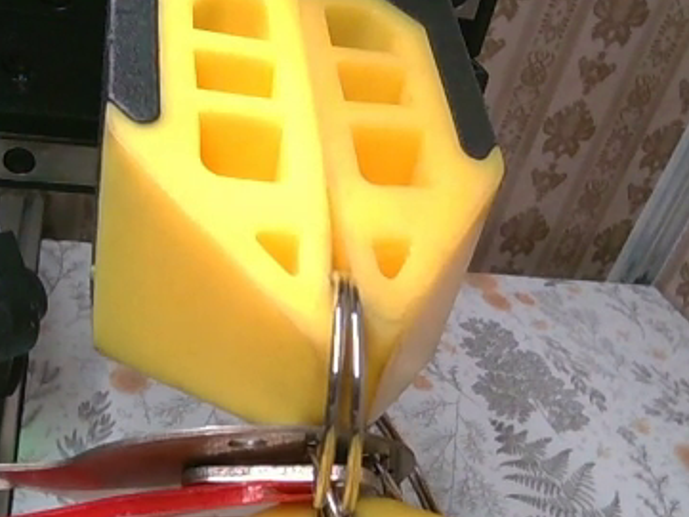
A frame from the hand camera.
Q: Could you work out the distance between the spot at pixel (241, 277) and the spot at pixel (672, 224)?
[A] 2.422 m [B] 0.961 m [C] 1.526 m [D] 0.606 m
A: [B]
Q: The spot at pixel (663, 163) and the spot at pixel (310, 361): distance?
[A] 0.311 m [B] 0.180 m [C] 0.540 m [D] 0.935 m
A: [D]
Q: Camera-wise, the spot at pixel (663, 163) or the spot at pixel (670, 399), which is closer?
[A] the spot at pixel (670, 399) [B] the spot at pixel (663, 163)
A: [A]
